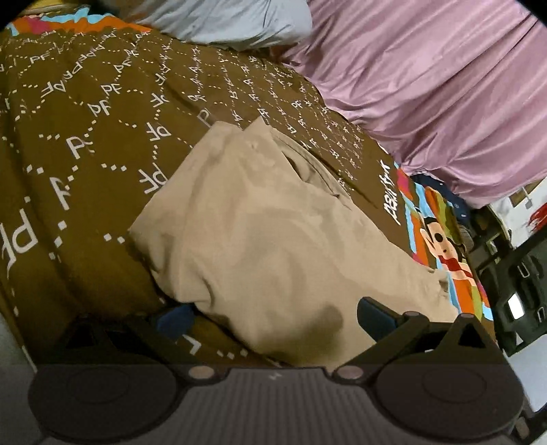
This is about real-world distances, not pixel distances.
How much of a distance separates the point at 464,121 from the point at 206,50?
1.373m

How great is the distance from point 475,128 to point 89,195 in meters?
1.642

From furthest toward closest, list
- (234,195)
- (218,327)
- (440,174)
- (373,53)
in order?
1. (440,174)
2. (373,53)
3. (234,195)
4. (218,327)

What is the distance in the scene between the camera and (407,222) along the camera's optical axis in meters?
0.659

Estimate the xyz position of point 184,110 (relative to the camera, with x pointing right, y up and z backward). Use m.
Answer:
(-0.117, 0.162, -0.278)

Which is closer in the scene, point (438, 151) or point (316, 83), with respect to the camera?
point (316, 83)

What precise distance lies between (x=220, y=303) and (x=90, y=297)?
0.239 feet

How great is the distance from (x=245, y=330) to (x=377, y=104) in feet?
3.815

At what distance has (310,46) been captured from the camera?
39.78 inches

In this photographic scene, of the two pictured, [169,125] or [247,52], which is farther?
[247,52]

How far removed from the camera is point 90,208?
0.414 ft

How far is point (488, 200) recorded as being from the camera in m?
1.160

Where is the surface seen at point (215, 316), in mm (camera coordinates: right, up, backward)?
(-34, -43, -133)

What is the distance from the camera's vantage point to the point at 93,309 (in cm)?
10.2

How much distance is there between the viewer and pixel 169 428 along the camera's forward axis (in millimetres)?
37

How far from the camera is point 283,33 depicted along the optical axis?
2.079 feet

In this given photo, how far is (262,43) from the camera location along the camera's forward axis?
0.639 meters
